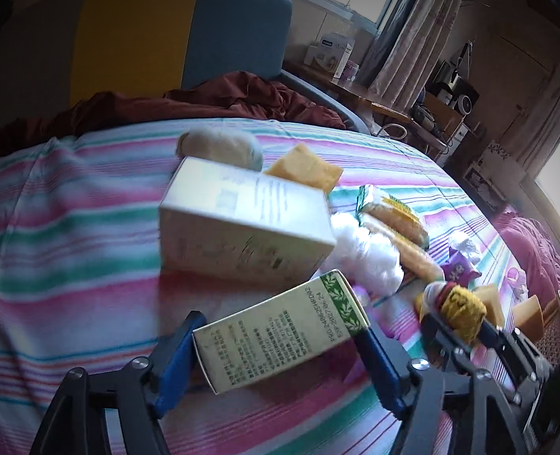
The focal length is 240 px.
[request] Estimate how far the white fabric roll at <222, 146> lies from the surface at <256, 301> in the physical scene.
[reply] ~0.130m
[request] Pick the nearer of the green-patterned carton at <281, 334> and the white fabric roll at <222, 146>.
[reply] the green-patterned carton
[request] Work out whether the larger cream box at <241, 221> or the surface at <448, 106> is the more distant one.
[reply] the surface at <448, 106>
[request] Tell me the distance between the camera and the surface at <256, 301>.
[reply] ~0.143m
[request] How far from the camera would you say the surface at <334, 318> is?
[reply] ~0.096m
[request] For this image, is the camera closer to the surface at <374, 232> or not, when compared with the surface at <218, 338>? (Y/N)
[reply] N
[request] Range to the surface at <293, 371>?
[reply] ~0.117m
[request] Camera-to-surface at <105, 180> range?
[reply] ~0.169m
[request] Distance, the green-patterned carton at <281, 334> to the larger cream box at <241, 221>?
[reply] ~0.056m
